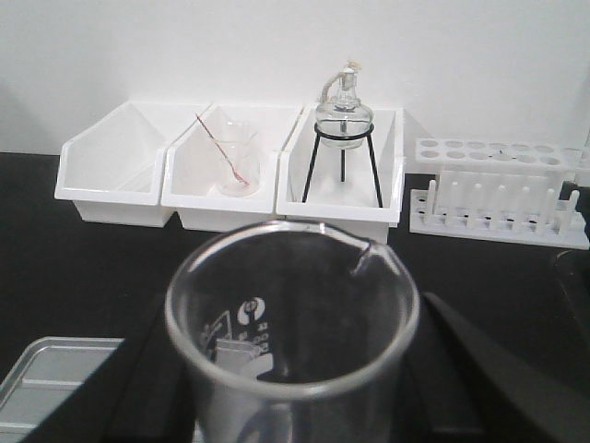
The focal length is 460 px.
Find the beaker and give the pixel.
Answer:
[290, 324]

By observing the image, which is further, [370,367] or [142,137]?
[142,137]

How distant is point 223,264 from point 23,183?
0.82 metres

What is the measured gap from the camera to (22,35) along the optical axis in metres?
0.77

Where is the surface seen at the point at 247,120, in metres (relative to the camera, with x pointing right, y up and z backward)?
(-0.080, 0.142, -0.762)

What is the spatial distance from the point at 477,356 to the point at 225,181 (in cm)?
66.7

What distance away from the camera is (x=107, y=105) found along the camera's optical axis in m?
0.81

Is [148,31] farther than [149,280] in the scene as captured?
Yes

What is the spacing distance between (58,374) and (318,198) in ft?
1.33

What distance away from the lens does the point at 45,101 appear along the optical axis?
2.731 feet

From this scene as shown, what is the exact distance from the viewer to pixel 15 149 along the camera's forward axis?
90.7 cm

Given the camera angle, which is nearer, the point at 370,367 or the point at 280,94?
the point at 370,367

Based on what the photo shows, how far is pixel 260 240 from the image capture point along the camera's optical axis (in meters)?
0.12

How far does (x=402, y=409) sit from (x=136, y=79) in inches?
31.23

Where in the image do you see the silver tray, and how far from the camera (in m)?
(47,377), 0.441 m

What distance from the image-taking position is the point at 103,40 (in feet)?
2.45

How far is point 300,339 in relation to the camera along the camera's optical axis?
96 millimetres

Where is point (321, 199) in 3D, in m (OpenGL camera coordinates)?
(0.039, 0.009, -0.697)

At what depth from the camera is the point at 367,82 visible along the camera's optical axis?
0.70 metres
